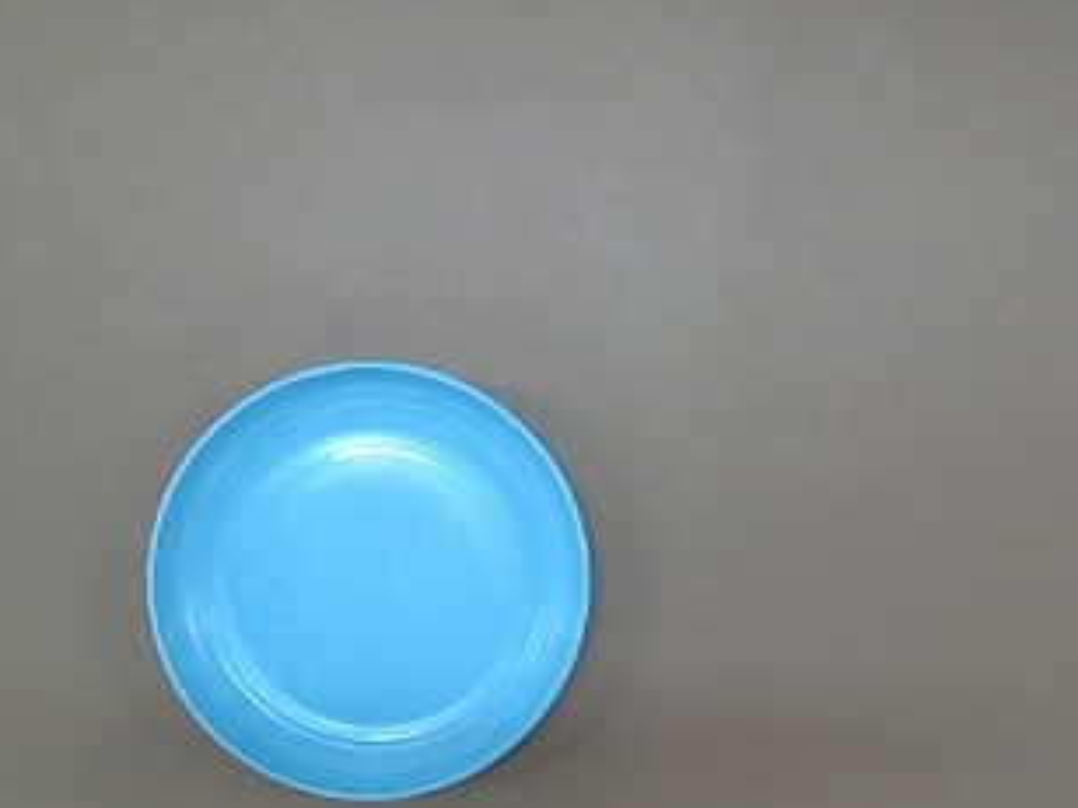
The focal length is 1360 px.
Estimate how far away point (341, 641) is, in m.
0.626
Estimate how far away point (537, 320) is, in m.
0.636
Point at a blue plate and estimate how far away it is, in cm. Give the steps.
Pixel: (369, 578)
Endpoints: (148, 580), (593, 580)
Span in the image = 593 - 148 = 445 px
Physical span ≈ 20.0 cm
Depth = focal length * physical span / span in the image = 1360 * 20.0 / 445 = 61.1 cm
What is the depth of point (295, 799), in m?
0.632
